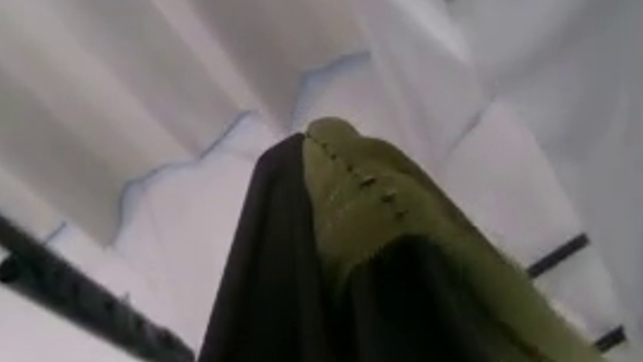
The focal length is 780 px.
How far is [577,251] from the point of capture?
1199 mm

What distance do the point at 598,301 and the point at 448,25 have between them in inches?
27.66

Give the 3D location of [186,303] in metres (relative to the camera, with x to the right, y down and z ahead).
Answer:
(-0.246, 0.223, 1.389)

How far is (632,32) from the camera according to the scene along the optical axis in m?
0.52

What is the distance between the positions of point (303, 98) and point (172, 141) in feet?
0.88

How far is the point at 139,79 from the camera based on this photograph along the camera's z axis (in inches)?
52.82

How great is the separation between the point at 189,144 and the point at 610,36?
1.08 metres

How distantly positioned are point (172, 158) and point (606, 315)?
837 mm

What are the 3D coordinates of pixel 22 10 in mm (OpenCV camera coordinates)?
(-456, -260, 1142)

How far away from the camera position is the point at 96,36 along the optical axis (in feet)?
4.05

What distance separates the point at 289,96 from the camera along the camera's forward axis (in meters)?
1.48

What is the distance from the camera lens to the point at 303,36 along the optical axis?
4.742ft

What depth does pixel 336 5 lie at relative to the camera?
4.568 feet

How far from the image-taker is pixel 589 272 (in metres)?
1.18

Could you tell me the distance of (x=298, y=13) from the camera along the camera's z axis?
4.563ft

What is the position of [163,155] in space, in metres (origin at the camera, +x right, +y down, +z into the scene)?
(-0.316, -0.049, 1.515)
